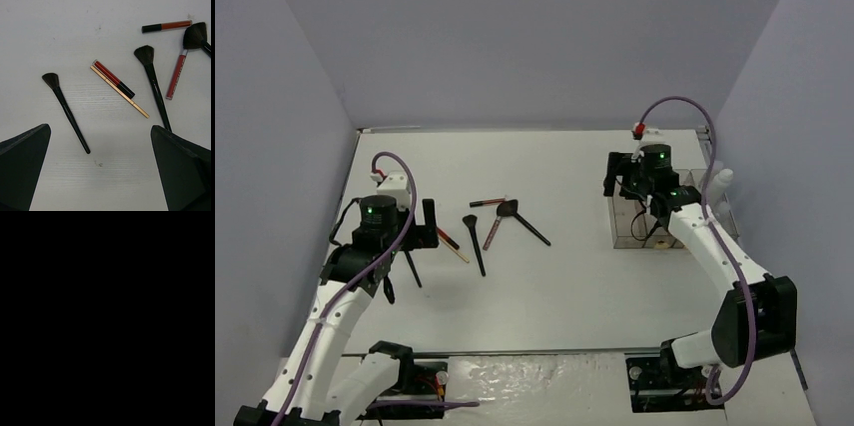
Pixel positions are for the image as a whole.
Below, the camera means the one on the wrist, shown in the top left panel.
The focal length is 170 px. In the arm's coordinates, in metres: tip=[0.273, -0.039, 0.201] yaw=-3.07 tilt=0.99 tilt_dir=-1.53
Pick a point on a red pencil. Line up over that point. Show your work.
Red pencil: pixel (114, 79)
Spot straight below the gripper: (99, 126)
Gap right in the image: about 0.027 m
Gap up in the image: about 0.092 m
Image right, in the arm's axes = (cos(yaw), sin(yaw)) = (cos(-3.07), sin(-3.07)) = (-0.997, -0.072)
Image up, in the arm's axes = (-sin(yaw), cos(yaw)) = (0.072, -0.997)
Move = gap right * image right + gap up * image up = 0.027 * (-0.997, -0.072) + 0.092 * (0.072, -0.997) = (-0.020, -0.094) m
Goal = tip + move = (0.273, -0.039) + (-0.020, -0.094) = (0.253, -0.133) m
Length of the move = sqrt((-0.020)^2 + (-0.094)^2) = 0.096 m
Lined up already (within 0.02 m)? 0.096 >= 0.02, so no
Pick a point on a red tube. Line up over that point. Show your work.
Red tube: pixel (176, 74)
Spot straight below the gripper: (99, 126)
Gap right in the image: about 0.151 m
Gap up in the image: about 0.102 m
Image right, in the arm's axes = (cos(yaw), sin(yaw)) = (cos(-3.07), sin(-3.07)) = (-0.997, -0.072)
Image up, in the arm's axes = (-sin(yaw), cos(yaw)) = (0.072, -0.997)
Move = gap right * image right + gap up * image up = 0.151 * (-0.997, -0.072) + 0.102 * (0.072, -0.997) = (-0.143, -0.113) m
Goal = tip + move = (0.273, -0.039) + (-0.143, -0.113) = (0.130, -0.152) m
Length of the move = sqrt((-0.143)^2 + (-0.113)^2) = 0.182 m
Lined up already (within 0.02 m)? 0.182 >= 0.02, so no
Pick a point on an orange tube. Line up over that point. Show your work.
Orange tube: pixel (168, 26)
Spot straight below the gripper: (99, 126)
Gap right in the image: about 0.136 m
Gap up in the image: about 0.201 m
Image right, in the arm's axes = (cos(yaw), sin(yaw)) = (cos(-3.07), sin(-3.07)) = (-0.997, -0.072)
Image up, in the arm's axes = (-sin(yaw), cos(yaw)) = (0.072, -0.997)
Move = gap right * image right + gap up * image up = 0.136 * (-0.997, -0.072) + 0.201 * (0.072, -0.997) = (-0.121, -0.210) m
Goal = tip + move = (0.273, -0.039) + (-0.121, -0.210) = (0.152, -0.249) m
Length of the move = sqrt((-0.121)^2 + (-0.210)^2) = 0.242 m
Lined up already (within 0.02 m)? 0.242 >= 0.02, so no
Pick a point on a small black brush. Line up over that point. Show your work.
Small black brush: pixel (68, 115)
Spot straight below the gripper: (99, 126)
Gap right in the image: about -0.060 m
Gap up in the image: about 0.022 m
Image right, in the arm's axes = (cos(yaw), sin(yaw)) = (cos(-3.07), sin(-3.07)) = (-0.997, -0.072)
Image up, in the arm's axes = (-sin(yaw), cos(yaw)) = (0.072, -0.997)
Move = gap right * image right + gap up * image up = -0.060 * (-0.997, -0.072) + 0.022 * (0.072, -0.997) = (0.061, -0.018) m
Goal = tip + move = (0.273, -0.039) + (0.061, -0.018) = (0.334, -0.057) m
Length of the move = sqrt(0.061^2 + (-0.018)^2) = 0.064 m
Lined up already (within 0.02 m)? 0.064 >= 0.02, so no
